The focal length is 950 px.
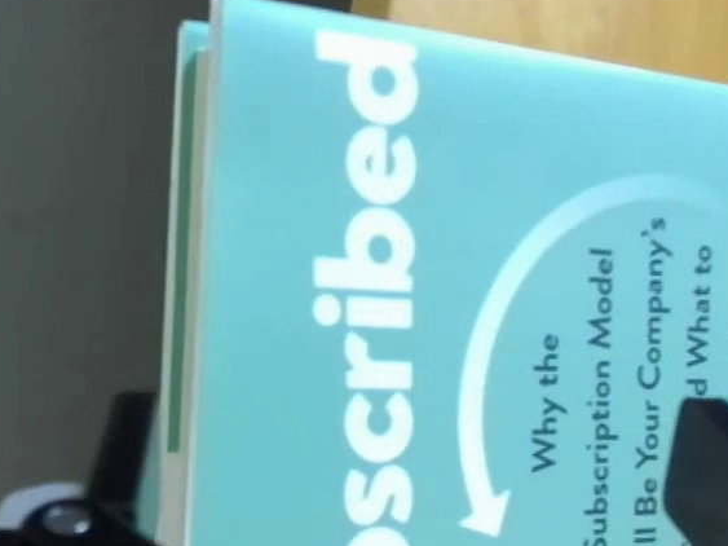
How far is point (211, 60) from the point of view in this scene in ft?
0.64

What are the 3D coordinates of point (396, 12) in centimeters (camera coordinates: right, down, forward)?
(0.7, -6.5, 24.3)

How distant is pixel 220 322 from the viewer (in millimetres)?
194

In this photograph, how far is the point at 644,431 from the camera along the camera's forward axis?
248 millimetres

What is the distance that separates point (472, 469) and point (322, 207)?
0.07 metres

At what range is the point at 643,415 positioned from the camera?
0.25 m

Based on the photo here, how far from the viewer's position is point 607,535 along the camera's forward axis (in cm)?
24.3

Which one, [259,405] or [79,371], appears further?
[79,371]

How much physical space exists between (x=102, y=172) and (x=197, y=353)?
270mm

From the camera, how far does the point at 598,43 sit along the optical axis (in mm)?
273

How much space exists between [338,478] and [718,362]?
11.2 centimetres

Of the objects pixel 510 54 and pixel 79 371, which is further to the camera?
pixel 79 371

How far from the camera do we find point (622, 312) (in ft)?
0.80

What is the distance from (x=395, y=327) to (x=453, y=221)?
28 mm

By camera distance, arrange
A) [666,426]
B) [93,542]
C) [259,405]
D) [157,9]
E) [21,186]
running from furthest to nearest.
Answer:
[157,9], [21,186], [666,426], [259,405], [93,542]

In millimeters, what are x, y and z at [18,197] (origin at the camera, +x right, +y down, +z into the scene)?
(-157, -35, 419)

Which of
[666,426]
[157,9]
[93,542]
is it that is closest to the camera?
[93,542]

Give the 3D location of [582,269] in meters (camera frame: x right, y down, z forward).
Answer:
(0.052, 0.000, 0.238)

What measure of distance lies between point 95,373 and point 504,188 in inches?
10.69

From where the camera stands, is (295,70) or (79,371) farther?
(79,371)

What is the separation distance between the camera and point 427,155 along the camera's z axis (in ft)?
0.71

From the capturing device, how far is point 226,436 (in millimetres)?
194

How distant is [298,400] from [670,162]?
4.55 inches
